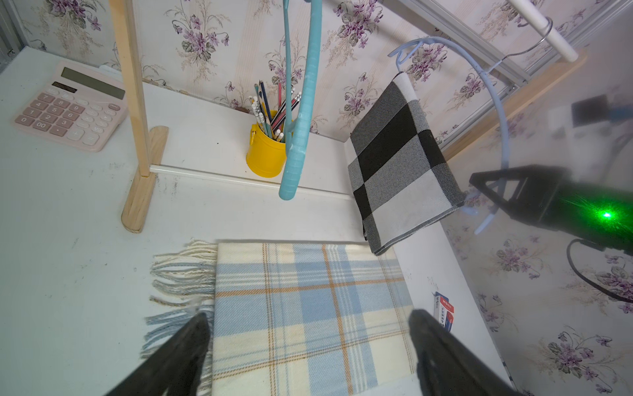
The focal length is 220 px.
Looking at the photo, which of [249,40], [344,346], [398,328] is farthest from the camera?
[249,40]

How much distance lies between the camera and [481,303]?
2.361 feet

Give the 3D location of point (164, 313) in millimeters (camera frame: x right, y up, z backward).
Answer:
(-221, -163, -329)

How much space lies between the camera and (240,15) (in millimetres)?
482

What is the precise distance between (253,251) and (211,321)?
0.120m

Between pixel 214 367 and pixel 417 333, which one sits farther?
pixel 214 367

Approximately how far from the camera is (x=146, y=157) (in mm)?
375

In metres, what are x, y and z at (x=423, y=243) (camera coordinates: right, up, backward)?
(0.340, -0.139, -0.680)

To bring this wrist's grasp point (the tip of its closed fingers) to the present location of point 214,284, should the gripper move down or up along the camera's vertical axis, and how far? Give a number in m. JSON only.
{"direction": "down", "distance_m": 0.088}

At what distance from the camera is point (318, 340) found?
0.394m

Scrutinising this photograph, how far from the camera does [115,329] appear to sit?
0.977ft

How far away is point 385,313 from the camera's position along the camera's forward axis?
18.95 inches

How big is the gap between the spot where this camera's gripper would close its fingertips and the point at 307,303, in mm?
351

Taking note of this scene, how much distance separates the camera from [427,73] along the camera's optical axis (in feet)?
2.126

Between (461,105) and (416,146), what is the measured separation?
1.617 ft

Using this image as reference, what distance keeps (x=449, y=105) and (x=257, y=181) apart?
681mm

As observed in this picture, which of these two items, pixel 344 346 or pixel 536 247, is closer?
pixel 344 346

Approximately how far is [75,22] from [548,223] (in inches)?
33.57

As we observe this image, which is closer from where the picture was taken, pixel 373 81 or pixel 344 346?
pixel 344 346

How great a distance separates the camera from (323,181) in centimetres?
62.2

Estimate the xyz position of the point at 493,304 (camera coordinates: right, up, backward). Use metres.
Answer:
(0.567, -0.319, -0.694)

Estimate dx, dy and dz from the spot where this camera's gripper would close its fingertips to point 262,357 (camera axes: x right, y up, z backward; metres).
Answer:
(-0.077, -0.185, -0.249)

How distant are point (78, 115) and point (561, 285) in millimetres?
1137

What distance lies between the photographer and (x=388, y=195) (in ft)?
1.540

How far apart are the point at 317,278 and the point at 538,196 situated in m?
0.354

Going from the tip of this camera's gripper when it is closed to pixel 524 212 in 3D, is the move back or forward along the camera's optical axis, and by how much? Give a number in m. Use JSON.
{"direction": "forward", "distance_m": 0.172}

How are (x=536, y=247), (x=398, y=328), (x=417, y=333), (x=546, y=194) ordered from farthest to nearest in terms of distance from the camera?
(x=536, y=247) → (x=398, y=328) → (x=546, y=194) → (x=417, y=333)
